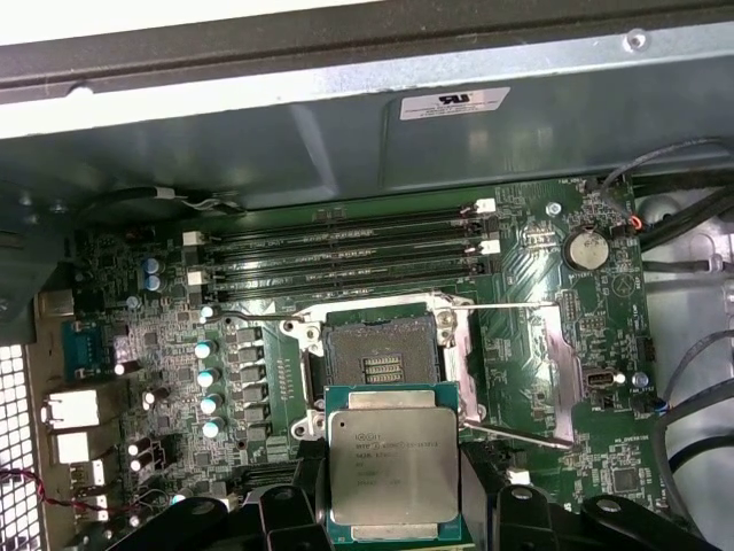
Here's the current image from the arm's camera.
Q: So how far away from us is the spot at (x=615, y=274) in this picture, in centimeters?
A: 23.9
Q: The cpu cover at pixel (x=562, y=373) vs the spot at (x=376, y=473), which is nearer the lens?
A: spot at (x=376, y=473)
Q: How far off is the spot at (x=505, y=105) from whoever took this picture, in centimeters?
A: 13.7
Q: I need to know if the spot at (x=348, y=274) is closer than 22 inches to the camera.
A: yes
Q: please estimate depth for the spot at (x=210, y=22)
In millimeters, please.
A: 93
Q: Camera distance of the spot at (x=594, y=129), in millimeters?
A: 169
